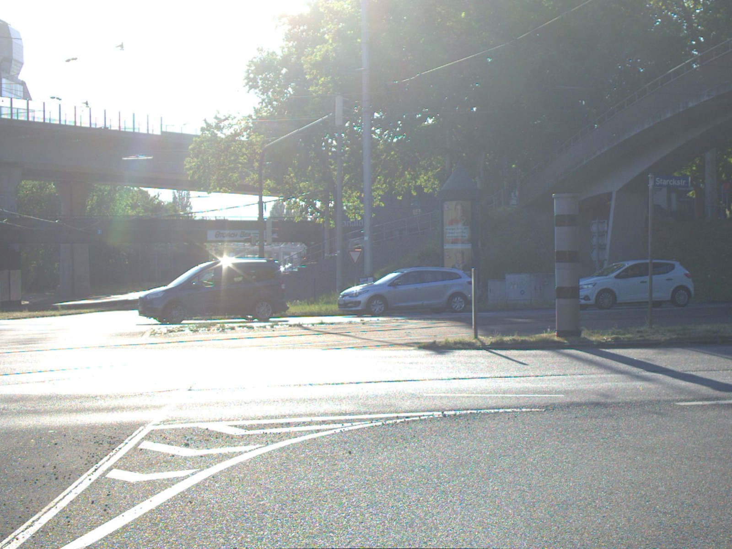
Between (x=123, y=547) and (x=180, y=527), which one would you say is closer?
(x=123, y=547)

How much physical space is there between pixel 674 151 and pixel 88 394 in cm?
4295

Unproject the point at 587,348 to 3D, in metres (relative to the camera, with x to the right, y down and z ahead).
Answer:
(3.59, 1.19, 25.37)

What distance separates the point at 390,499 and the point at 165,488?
5.22 feet

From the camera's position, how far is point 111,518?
943 cm

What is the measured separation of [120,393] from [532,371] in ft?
19.6

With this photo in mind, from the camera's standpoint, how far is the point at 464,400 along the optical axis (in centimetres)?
1695

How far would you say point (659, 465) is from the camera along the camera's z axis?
1182 cm

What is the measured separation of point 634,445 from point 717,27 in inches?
2161

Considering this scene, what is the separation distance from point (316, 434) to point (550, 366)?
27.8 feet

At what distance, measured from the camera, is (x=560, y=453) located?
12415 mm

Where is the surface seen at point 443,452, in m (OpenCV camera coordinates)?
(0.61, 1.41, 12.45)

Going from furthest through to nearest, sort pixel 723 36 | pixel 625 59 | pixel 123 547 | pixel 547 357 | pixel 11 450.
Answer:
pixel 625 59 > pixel 723 36 > pixel 547 357 > pixel 11 450 > pixel 123 547

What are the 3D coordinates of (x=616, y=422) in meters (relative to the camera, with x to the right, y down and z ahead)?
(2.34, 1.38, 14.67)

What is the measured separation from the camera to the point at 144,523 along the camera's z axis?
922 centimetres

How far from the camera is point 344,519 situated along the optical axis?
9.30 meters

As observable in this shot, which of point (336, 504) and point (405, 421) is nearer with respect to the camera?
point (336, 504)

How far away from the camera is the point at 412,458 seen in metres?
12.1

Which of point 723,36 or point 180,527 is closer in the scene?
point 180,527

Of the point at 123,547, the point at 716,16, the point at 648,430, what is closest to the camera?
the point at 123,547

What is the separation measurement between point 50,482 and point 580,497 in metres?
3.65

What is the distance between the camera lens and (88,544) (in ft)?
28.0

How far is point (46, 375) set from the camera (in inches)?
825
